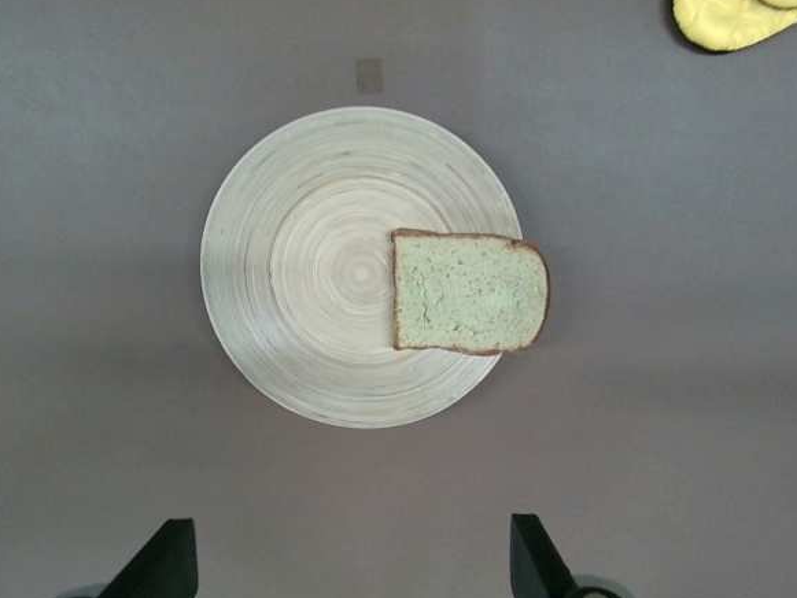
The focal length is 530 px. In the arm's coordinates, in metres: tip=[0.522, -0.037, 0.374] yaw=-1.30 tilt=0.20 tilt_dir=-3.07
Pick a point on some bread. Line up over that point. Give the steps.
Bread: pixel (472, 291)
Going straight down, the gripper lands at: (392, 284)
Error right in the picture ≈ 0.074 m
Error up in the picture ≈ 0.000 m
Picture right, in the arm's axes = (cos(yaw), sin(yaw)) = (cos(-1.30), sin(-1.30)) = (0.267, -0.964)
Picture up, in the arm's axes = (-sin(yaw), cos(yaw)) = (0.964, 0.267)
Move = error right × picture right + error up × picture up = 0.074 × (0.267, -0.964) + 0.000 × (0.964, 0.267) = (0.020, -0.071) m
Target = tip + move = (0.522, -0.037) + (0.020, -0.071) = (0.542, -0.108) m
Length of the move = √(0.020² + (-0.071)²) = 0.074 m
Lined up to begin with (within 0.02 m)? 0.074 ≥ 0.02, so no
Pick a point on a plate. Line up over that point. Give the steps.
Plate: pixel (295, 258)
Going straight down, the gripper lands at: (392, 284)
Error right in the picture ≈ -0.094 m
Error up in the picture ≈ 0.027 m
Picture right, in the arm's axes = (cos(yaw), sin(yaw)) = (cos(-1.30), sin(-1.30)) = (0.267, -0.964)
Picture up, in the arm's axes = (-sin(yaw), cos(yaw)) = (0.964, 0.267)
Move = error right × picture right + error up × picture up = -0.094 × (0.267, -0.964) + 0.027 × (0.964, 0.267) = (0.001, 0.098) m
Target = tip + move = (0.522, -0.037) + (0.001, 0.098) = (0.523, 0.061) m
Length of the move = √(0.001² + 0.098²) = 0.098 m
Lined up to begin with (within 0.02 m)? 0.098 ≥ 0.02, so no
